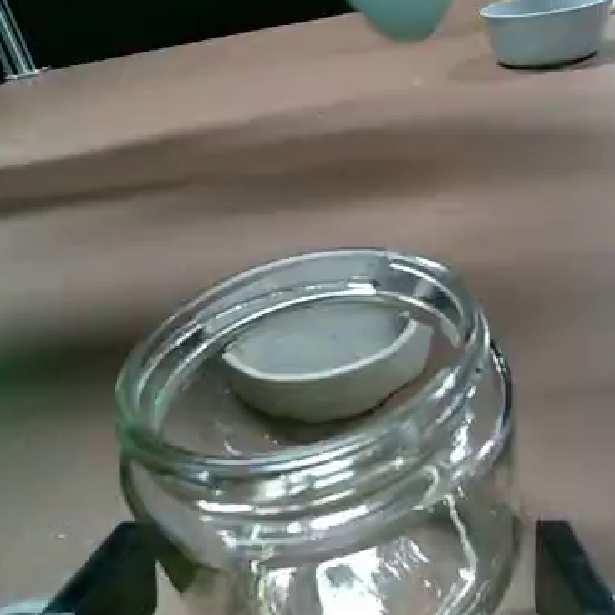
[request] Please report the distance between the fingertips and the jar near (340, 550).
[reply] 3.9 centimeters
